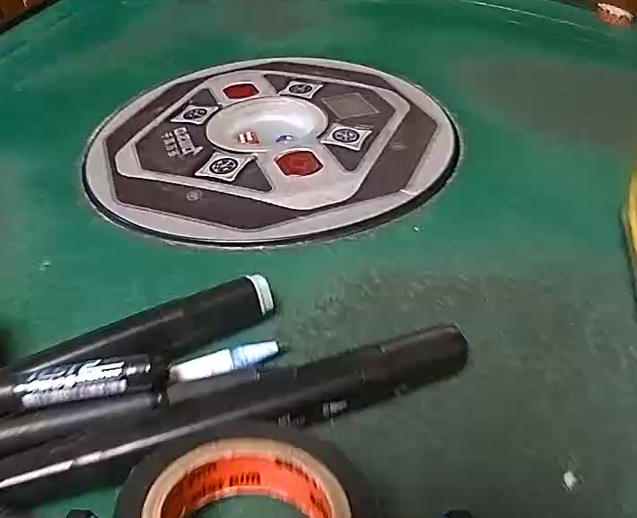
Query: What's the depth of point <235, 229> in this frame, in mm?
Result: 222 millimeters, roughly.
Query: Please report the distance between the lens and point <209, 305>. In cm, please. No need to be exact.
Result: Somewhere near 17 centimeters.
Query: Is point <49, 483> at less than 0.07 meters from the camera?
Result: Nope.
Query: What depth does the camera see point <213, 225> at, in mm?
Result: 224 millimeters.
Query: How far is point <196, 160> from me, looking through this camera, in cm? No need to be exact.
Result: About 26 centimeters.
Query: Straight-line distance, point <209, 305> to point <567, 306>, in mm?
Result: Somewhere around 128 millimeters.
